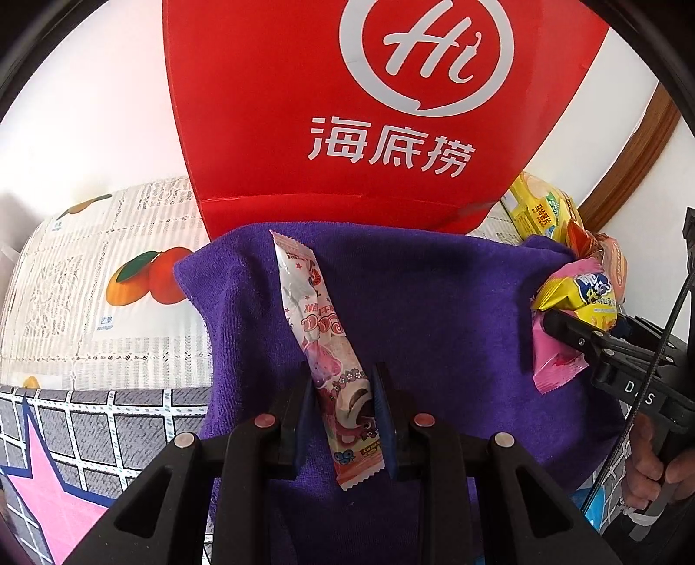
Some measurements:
Prompt: What's the camera's distance to point (464, 184) (inches)? Round it. Just the number.
Response: 6

Prompt: is the camera less than 10 inches away from point (454, 145)
(Y/N)
Response: Y

Prompt: Point (257, 143) or point (286, 210): which one is nearer the camera?
Response: point (257, 143)

Prompt: Quick sanity check: point (358, 402) more than 6 inches out from the camera? (Y/N)
Response: N

Prompt: How far back from the lens is point (473, 352) (inches)? Round it. Just the number.
Response: 7

Prompt: i need the depth for point (125, 390)
Report lengths in inches. Round it. Just the number.
Response: 5

Prompt: how far point (358, 402) from point (125, 390)
Report lengths in inches. Round it. Just the number.
Response: 6

